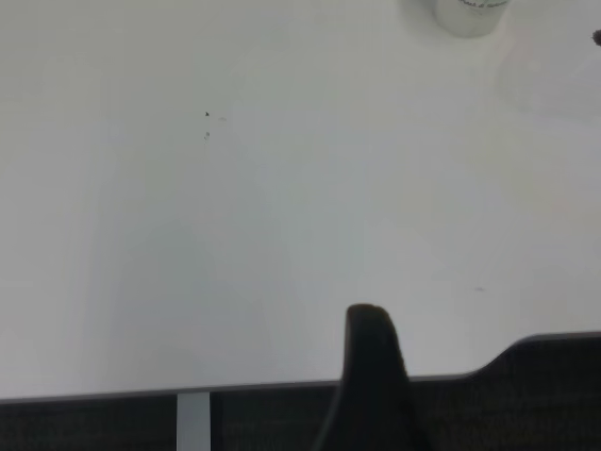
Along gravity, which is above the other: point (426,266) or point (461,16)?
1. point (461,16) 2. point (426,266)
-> 1
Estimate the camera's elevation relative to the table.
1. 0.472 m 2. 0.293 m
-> 1
